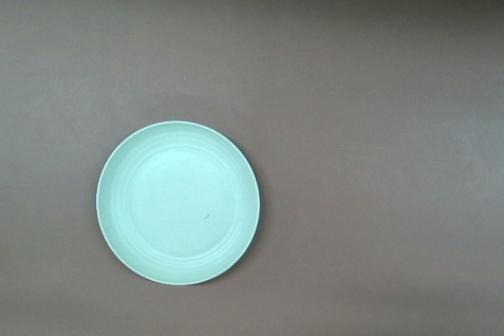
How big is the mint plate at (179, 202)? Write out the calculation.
Physical size ≈ 22.8 cm
Edges: (96, 202), (260, 202)
Apparent size = 260 - 96 = 164 px
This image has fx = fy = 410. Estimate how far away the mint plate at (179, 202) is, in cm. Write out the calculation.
Distance = focal length × physical size / apparent size = 410 × 22.8 / 164 = 57.0 cm
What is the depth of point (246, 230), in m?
0.57
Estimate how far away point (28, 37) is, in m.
0.57
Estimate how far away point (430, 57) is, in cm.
56.1
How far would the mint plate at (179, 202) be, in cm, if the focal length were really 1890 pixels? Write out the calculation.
Distance = focal length × physical size / apparent size = 1890 × 22.8 / 164 = 262.8 cm
